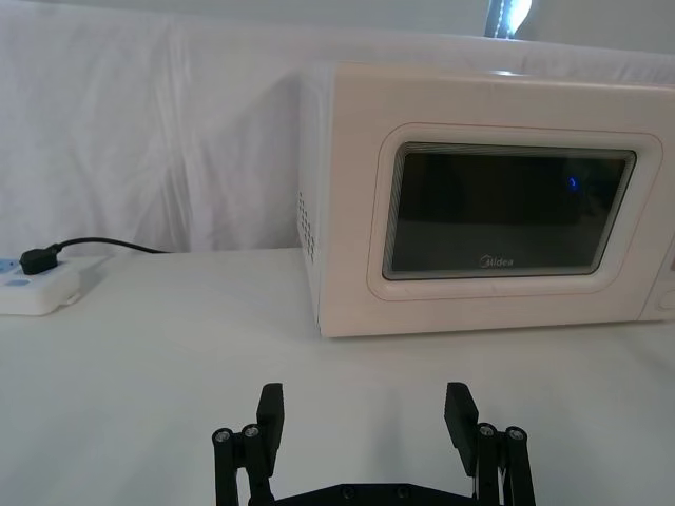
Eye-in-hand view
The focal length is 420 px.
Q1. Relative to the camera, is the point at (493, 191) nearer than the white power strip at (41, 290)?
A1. yes

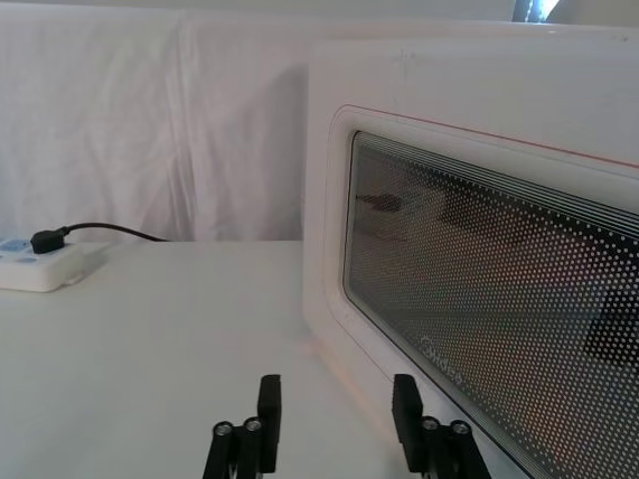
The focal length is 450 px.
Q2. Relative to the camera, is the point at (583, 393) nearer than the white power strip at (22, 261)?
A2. yes

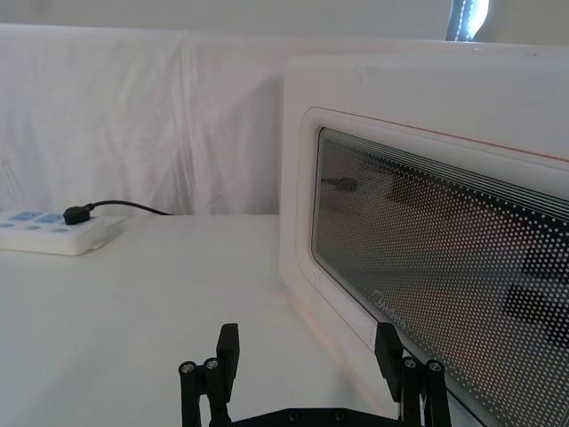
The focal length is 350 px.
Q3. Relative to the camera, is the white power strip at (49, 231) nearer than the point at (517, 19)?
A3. yes

